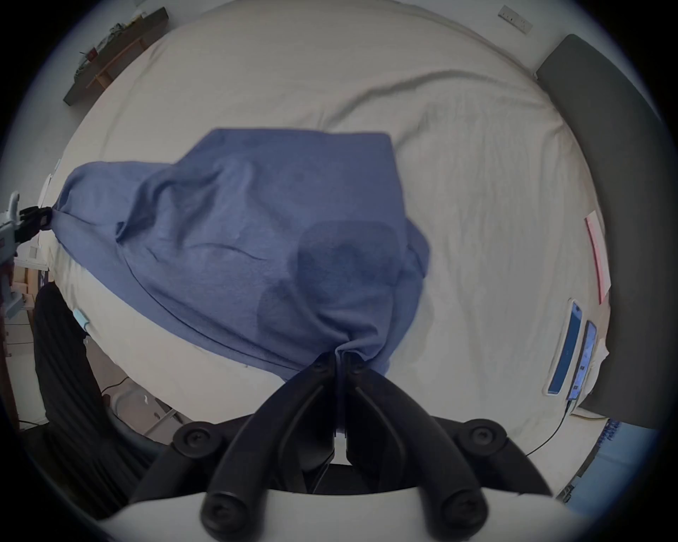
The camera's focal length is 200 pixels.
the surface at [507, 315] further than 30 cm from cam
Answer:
No
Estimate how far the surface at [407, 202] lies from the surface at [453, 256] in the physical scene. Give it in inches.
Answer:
2.5
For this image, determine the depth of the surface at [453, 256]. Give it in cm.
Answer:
16.3
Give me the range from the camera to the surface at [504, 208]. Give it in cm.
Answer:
17.2
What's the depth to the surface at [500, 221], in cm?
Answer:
17.0
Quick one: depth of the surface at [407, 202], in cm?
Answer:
16.6
